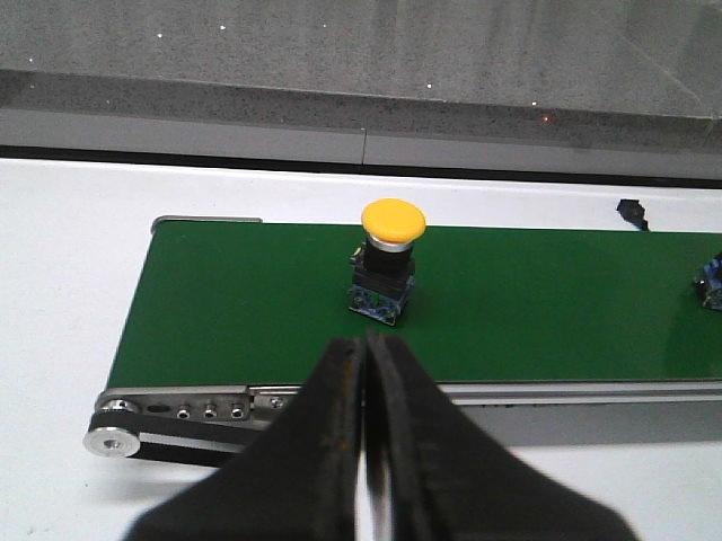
The width of the yellow button is 1.4 in.
The camera is separated from the yellow button by 12.4 in.
